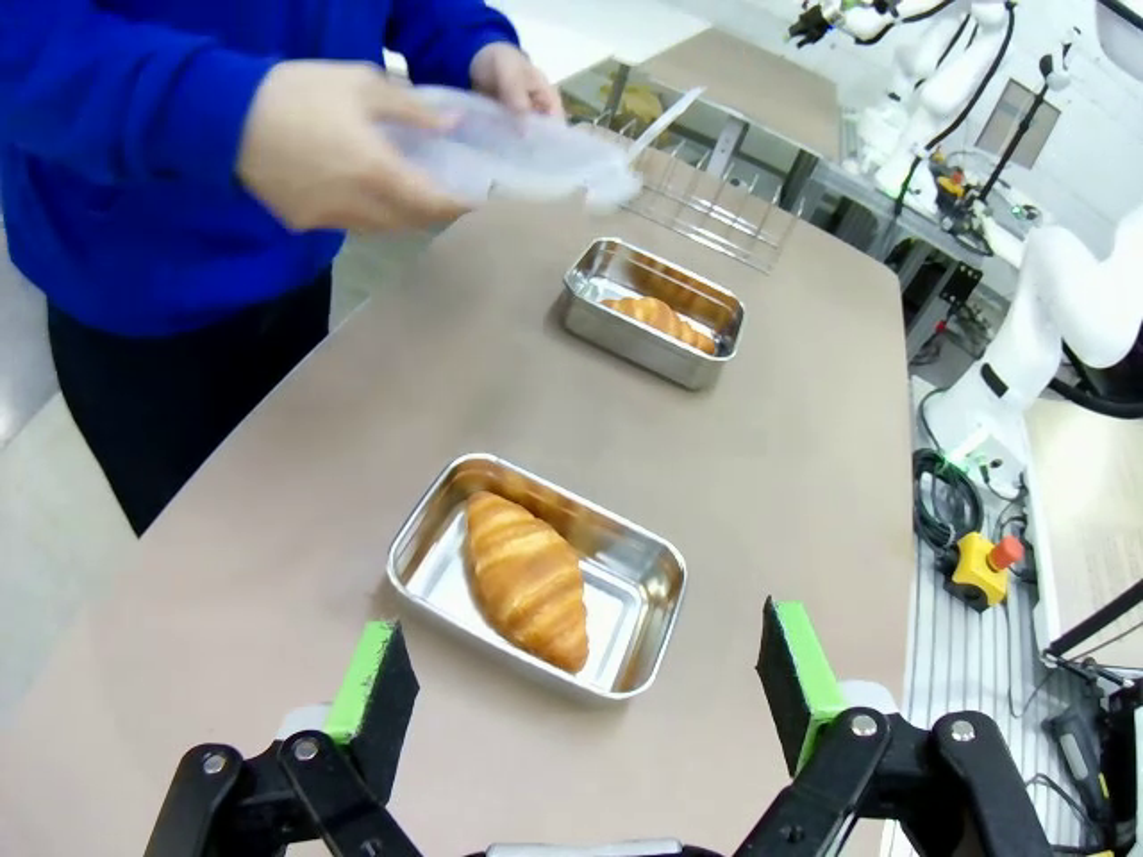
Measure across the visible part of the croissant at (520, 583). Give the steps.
Actual span: about 7.3 cm
Opposite edges: (473, 593), (578, 572)
Span in the image = sqrt((578 - 473)^2 + (593 - 572)^2) = 107 px
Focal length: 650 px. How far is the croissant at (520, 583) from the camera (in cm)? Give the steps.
Depth = focal length * actual span / span in the image = 650 * 7.3 / 107 = 44.3 cm
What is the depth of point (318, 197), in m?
0.332
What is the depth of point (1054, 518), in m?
0.791
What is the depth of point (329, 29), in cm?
41.5
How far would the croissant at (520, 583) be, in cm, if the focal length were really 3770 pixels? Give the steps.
Depth = focal length * actual span / span in the image = 3770 * 7.3 / 107 = 257.2 cm
